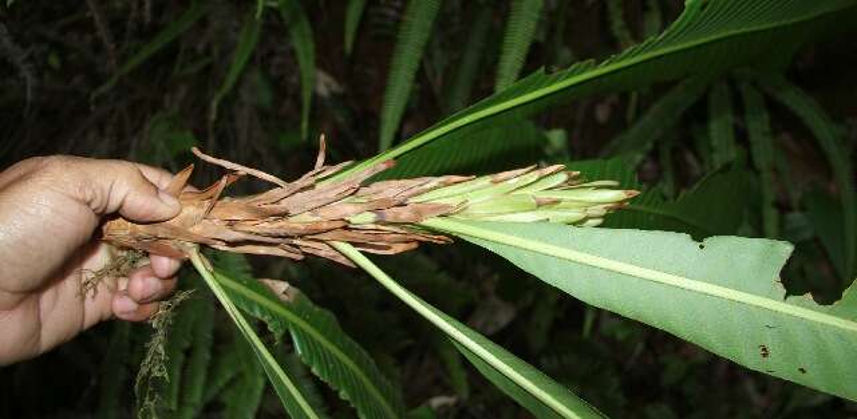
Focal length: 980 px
Q: Is the width of the dry leaf sheath above 0.01 m?
A: yep
Q: So how long's the dry leaf sheath? Measure in m. Digits only.
A: 0.240
Q: depth from camera for the dry leaf sheath
Measure in m. Digits only.
A: 0.439
